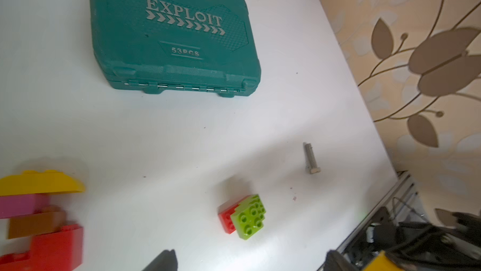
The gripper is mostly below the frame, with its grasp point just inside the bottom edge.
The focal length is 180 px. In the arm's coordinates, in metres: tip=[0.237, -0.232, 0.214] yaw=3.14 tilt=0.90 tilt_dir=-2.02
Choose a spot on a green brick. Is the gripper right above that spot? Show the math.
Green brick: pixel (249, 216)
Where the gripper would land: (186, 234)
Gap right in the picture ≈ 0.068 m
Gap up in the picture ≈ 0.023 m
Picture right, in the arm's axes = (cos(yaw), sin(yaw)) = (cos(3.14), sin(3.14)) = (-1.000, 0.002)
Picture up, in the arm's axes = (-sin(yaw), cos(yaw)) = (-0.002, -1.000)
Move = gap right × picture right + gap up × picture up = 0.068 × (-1.000, 0.002) + 0.023 × (-0.002, -1.000) = (-0.068, -0.023) m
Target = tip + move = (0.237, -0.232) + (-0.068, -0.023) = (0.169, -0.255) m
Length of the move = √((-0.068)² + (-0.023)²) = 0.072 m
Lined up (within 0.02 m)? 0.072 ≥ 0.02, so no
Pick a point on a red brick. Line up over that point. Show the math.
Red brick: pixel (227, 218)
Where the gripper would land: (186, 234)
Gap right in the picture ≈ 0.053 m
Gap up in the picture ≈ 0.020 m
Picture right, in the arm's axes = (cos(yaw), sin(yaw)) = (cos(3.14), sin(3.14)) = (-1.000, 0.002)
Picture up, in the arm's axes = (-sin(yaw), cos(yaw)) = (-0.002, -1.000)
Move = gap right × picture right + gap up × picture up = 0.053 × (-1.000, 0.002) + 0.020 × (-0.002, -1.000) = (-0.053, -0.020) m
Target = tip + move = (0.237, -0.232) + (-0.053, -0.020) = (0.184, -0.252) m
Length of the move = √((-0.053)² + (-0.020)²) = 0.057 m
Already lined up (within 0.02 m)? 0.057 ≥ 0.02, so no
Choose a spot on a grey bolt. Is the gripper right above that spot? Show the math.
Grey bolt: pixel (311, 159)
Where the gripper would land: (186, 234)
Gap right in the picture ≈ 0.246 m
Gap up in the picture ≈ 0.136 m
Picture right, in the arm's axes = (cos(yaw), sin(yaw)) = (cos(3.14), sin(3.14)) = (-1.000, 0.002)
Picture up, in the arm's axes = (-sin(yaw), cos(yaw)) = (-0.002, -1.000)
Move = gap right × picture right + gap up × picture up = 0.246 × (-1.000, 0.002) + 0.136 × (-0.002, -1.000) = (-0.246, -0.136) m
Target = tip + move = (0.237, -0.232) + (-0.246, -0.136) = (-0.009, -0.368) m
Length of the move = √((-0.246)² + (-0.136)²) = 0.281 m
Lined up (within 0.02 m)? 0.281 ≥ 0.02, so no
